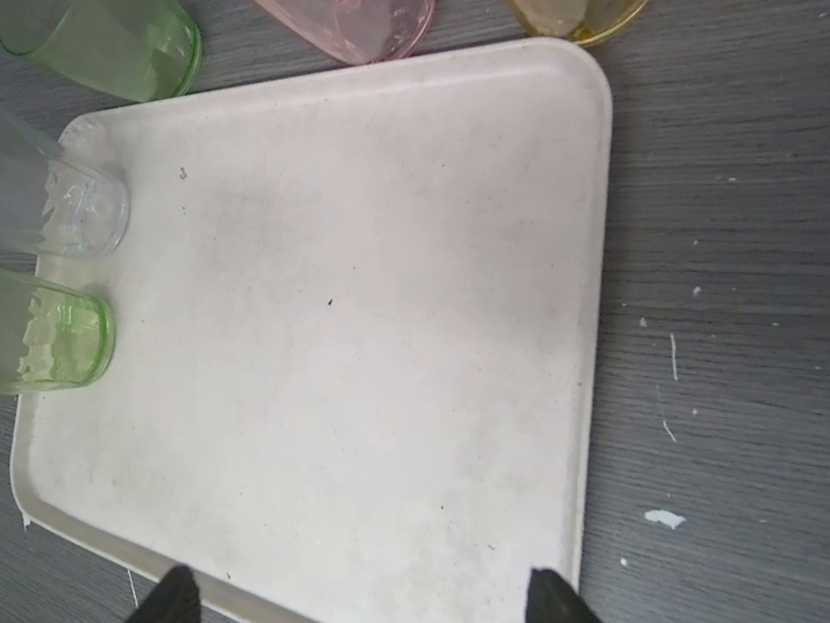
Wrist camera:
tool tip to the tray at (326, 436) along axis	145 millimetres
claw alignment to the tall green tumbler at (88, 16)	150 millimetres to the left, then 88 millimetres up
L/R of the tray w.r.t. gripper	left
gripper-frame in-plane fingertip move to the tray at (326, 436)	26 millimetres to the left, then 90 millimetres down
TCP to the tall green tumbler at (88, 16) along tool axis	237 millimetres
